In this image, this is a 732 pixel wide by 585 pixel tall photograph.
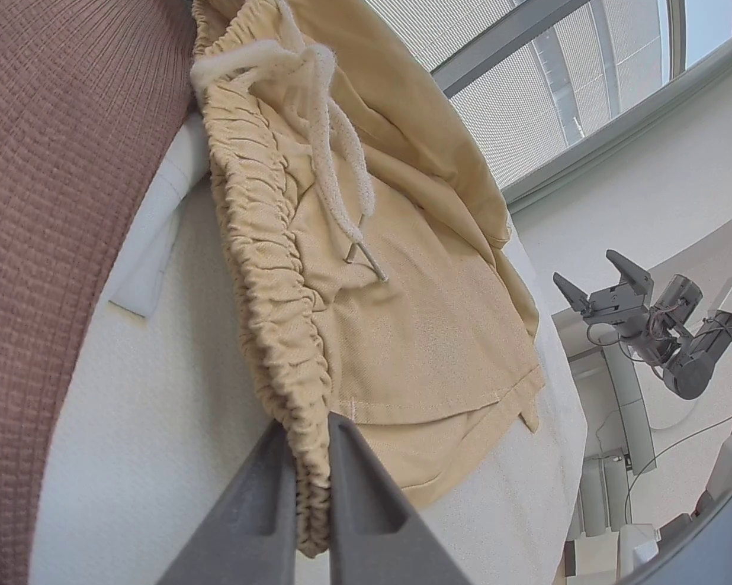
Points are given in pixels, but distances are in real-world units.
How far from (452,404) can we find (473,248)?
0.542 ft

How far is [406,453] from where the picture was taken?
0.383 feet

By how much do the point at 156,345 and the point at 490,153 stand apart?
199.5cm

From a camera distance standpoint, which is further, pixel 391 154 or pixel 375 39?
pixel 391 154

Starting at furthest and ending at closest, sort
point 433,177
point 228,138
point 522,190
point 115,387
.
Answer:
1. point 522,190
2. point 433,177
3. point 228,138
4. point 115,387

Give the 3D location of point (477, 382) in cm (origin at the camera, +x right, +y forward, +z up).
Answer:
(6.6, 18.0, -5.3)

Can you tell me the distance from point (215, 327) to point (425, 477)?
105 millimetres

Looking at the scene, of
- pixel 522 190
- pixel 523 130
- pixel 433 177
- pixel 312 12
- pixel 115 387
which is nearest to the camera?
pixel 115 387

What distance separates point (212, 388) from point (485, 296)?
22.2 cm

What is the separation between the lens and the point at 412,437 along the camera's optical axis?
123 mm

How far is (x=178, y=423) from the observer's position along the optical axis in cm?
6.1

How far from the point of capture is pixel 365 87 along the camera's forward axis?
14.7 cm

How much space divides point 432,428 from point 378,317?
0.190 ft

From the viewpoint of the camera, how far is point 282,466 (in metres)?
0.06

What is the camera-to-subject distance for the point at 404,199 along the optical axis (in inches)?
8.07

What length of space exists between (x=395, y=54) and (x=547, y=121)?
1.94 meters

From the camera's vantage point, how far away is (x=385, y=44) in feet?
0.43

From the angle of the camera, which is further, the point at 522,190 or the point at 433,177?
the point at 522,190

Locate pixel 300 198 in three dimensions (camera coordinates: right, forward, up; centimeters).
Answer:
(-2.3, 10.3, 3.3)

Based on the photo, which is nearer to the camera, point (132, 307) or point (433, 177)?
point (132, 307)

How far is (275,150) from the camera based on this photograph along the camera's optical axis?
94mm

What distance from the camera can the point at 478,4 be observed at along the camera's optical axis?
97.0 centimetres

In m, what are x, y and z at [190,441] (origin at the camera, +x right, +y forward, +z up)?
(-0.040, 0.062, -0.037)
